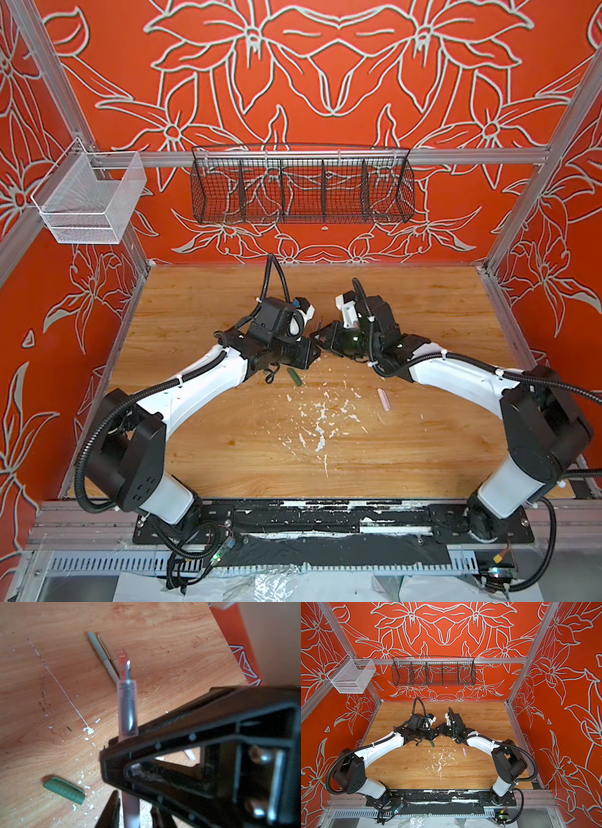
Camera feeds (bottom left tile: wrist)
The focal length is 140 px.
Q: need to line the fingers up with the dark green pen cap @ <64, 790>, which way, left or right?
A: left
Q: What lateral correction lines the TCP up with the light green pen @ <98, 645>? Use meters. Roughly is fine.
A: left: 0.06
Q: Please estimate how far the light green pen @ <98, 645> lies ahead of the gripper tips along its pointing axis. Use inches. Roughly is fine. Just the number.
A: 9
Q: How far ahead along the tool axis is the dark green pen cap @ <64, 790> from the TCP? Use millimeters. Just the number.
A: 67
